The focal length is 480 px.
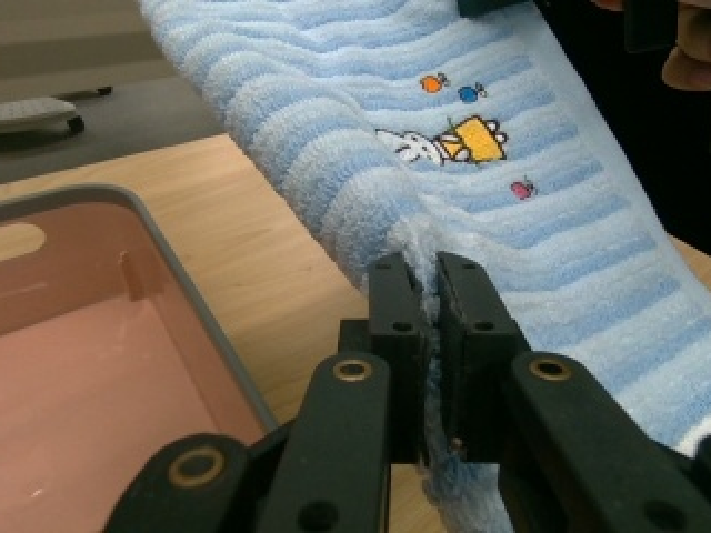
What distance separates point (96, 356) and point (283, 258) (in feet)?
0.487

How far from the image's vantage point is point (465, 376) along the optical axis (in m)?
0.079

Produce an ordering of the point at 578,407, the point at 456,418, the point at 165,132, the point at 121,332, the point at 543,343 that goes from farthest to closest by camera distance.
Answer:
the point at 165,132 → the point at 121,332 → the point at 543,343 → the point at 456,418 → the point at 578,407

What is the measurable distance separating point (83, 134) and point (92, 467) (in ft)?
5.824

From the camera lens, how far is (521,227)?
174 millimetres

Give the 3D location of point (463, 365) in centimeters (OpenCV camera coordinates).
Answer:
(1.8, 1.6, 7.8)

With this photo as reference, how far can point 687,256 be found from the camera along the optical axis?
42.3cm

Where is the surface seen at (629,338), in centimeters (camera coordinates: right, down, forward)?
(9.3, 2.4, 15.9)

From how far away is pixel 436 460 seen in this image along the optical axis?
0.311ft

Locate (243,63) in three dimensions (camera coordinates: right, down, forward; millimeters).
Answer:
(-35, -64, 153)

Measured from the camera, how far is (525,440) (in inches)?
2.72

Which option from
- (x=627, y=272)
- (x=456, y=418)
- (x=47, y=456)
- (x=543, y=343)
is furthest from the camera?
(x=47, y=456)

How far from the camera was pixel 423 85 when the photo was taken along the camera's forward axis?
0.657 feet

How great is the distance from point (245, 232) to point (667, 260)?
322 mm

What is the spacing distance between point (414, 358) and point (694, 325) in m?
0.136

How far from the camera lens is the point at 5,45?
1145mm

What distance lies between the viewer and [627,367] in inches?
6.03

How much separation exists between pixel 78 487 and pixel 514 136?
0.268 m

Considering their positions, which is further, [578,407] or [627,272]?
[627,272]

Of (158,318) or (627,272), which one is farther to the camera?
(158,318)

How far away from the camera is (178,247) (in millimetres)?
397

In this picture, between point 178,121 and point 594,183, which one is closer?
point 594,183

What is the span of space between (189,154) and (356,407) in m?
0.501
